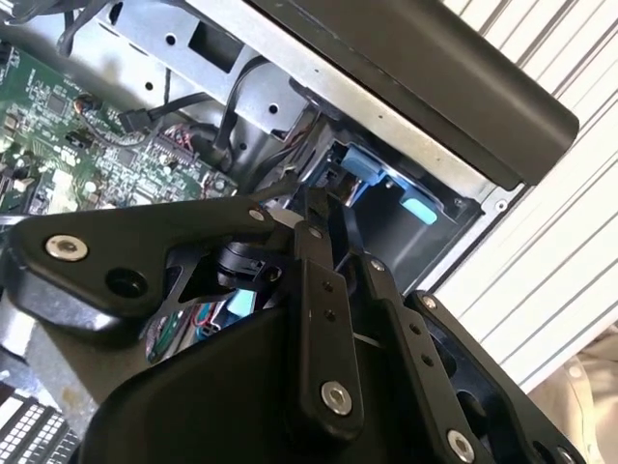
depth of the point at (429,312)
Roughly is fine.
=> 0.11 meters.
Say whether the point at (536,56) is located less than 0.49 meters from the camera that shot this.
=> Yep.
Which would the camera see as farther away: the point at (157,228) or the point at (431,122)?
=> The point at (431,122).
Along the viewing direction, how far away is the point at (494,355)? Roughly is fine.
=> 0.40 meters.
